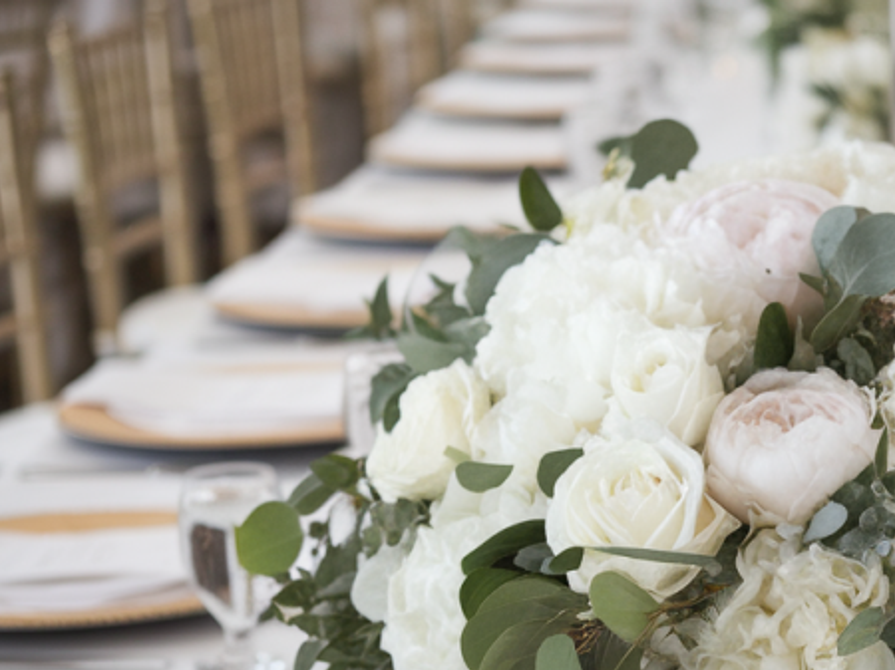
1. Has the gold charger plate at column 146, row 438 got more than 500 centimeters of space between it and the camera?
Nope.
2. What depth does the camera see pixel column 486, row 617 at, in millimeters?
Roughly 1537 millimeters.
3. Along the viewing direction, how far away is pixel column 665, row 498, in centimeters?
Roughly 152.5 centimeters.
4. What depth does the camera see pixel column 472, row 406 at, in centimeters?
Roughly 166.0 centimeters.
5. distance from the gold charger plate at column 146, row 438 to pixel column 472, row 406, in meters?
Roughly 0.980 meters.
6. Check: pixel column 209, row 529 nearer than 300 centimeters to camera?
Yep.
